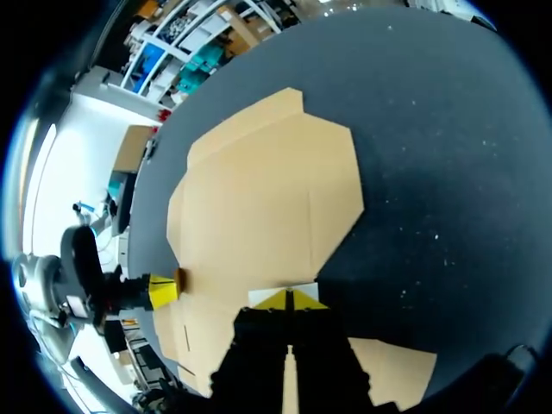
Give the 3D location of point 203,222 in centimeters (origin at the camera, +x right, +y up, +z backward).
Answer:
(-9.7, -0.2, -18.8)

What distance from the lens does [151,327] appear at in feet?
0.94

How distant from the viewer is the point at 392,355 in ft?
0.25

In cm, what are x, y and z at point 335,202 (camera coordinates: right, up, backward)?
(3.0, 1.2, -11.4)

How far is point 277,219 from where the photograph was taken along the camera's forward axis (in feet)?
0.45

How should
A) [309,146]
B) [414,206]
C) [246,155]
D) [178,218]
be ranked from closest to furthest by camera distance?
[414,206], [309,146], [246,155], [178,218]

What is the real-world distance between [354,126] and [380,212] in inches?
2.67

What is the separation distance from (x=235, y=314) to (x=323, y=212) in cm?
12.1

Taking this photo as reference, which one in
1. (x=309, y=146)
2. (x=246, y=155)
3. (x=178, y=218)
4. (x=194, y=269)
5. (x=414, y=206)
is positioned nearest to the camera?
(x=414, y=206)

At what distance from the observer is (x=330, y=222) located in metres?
0.11

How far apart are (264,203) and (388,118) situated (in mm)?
119

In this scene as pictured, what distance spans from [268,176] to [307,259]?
0.245 ft

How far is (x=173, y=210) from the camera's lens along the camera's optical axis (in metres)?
0.24

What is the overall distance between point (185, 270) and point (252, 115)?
8.10 inches

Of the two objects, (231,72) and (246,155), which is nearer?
(246,155)

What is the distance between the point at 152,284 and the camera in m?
0.15

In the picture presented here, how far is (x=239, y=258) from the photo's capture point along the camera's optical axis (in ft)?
0.50

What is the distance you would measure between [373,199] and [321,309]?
0.234 feet

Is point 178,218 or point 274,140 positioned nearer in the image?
point 274,140

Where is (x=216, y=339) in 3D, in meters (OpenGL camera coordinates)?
(-0.081, -0.131, -0.158)

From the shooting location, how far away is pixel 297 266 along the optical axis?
122mm

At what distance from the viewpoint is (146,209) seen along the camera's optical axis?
34.3 centimetres

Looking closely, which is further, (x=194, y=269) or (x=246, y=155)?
(x=194, y=269)
